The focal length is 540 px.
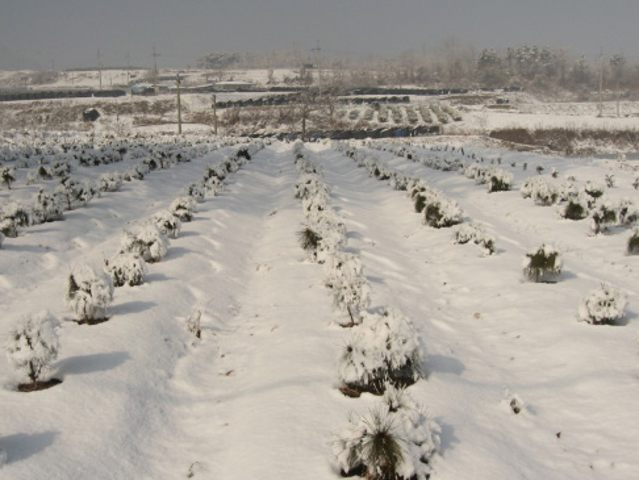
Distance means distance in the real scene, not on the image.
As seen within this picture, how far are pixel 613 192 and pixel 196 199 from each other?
11.8 meters

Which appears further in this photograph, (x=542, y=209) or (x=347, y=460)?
(x=542, y=209)

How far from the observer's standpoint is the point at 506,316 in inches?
297

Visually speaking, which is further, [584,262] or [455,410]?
[584,262]

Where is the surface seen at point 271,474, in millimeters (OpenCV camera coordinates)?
(-371, 1798, 4167)

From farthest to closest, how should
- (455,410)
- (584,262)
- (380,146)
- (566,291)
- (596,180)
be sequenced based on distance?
(380,146)
(596,180)
(584,262)
(566,291)
(455,410)

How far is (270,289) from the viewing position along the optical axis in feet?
28.7

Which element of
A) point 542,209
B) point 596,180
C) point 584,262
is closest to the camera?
point 584,262

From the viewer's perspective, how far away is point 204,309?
773 centimetres

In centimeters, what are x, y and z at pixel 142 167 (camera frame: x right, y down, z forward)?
(-645, -264, 1948)

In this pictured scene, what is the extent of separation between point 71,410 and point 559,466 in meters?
4.11

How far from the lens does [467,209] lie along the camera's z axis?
50.1ft

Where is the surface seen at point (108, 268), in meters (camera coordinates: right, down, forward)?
(-3.27, 0.45, 8.25)

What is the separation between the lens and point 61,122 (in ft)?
223

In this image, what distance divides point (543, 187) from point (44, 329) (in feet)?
43.0

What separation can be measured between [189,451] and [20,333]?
206cm

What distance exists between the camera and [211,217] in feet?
43.9

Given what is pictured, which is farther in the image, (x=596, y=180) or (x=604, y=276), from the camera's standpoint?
(x=596, y=180)

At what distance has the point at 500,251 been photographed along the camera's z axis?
10325 mm

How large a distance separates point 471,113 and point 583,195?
60.4 m

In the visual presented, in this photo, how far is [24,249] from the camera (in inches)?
380

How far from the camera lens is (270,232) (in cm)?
1275

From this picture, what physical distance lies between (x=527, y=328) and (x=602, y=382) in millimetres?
1572
